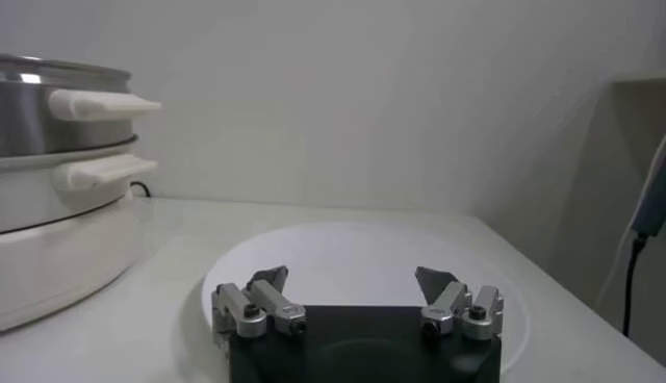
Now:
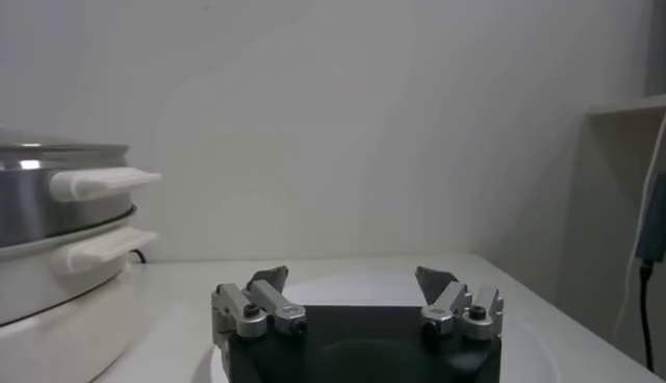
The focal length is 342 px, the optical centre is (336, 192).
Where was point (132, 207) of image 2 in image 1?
[134, 136]
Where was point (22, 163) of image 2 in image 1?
[22, 76]
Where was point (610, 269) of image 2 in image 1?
[605, 242]
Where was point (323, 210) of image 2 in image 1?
[325, 159]
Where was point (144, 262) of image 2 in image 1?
[148, 196]
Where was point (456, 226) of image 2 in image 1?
[457, 186]
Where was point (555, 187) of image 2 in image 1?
[563, 156]
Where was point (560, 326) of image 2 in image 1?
[543, 287]
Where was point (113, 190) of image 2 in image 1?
[113, 114]
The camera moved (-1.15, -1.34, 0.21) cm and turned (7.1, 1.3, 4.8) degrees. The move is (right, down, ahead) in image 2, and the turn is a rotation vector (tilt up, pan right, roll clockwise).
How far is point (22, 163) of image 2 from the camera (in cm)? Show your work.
Same point in image 1: (22, 76)
Lens distortion: small
With the camera's turn undone = (22, 76) rotated by (-7.1, -1.3, -4.8) degrees = (10, 146)
Parallax in y = 146 - 163 = -17 px
Pixels from centre = 146 - 192 = -46 px
Depth = (focal length · move down - pixels from centre · move ahead) / parallax = (342 · (-1.34) - (-46) · 0.21) / (-17) = (-458.28 - (-9.66)) / (-17) = -448.62 / (-17) = 26.4 cm
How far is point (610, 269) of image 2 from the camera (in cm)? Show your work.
Same point in image 1: (605, 242)
Lens distortion: small
With the camera's turn undone = (605, 242) rotated by (-7.1, -1.3, -4.8) degrees = (603, 262)
Parallax in x = 603 - 610 = -7 px, too small to triangulate
Depth ≈ 70.5 cm
